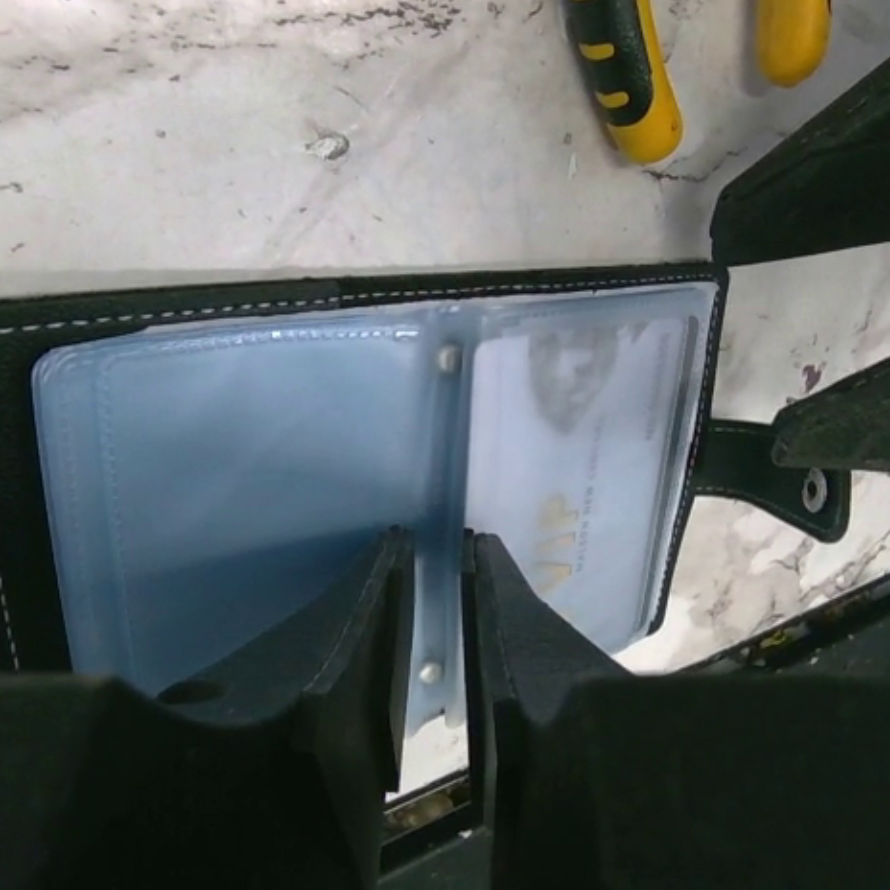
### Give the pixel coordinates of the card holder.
(234, 465)

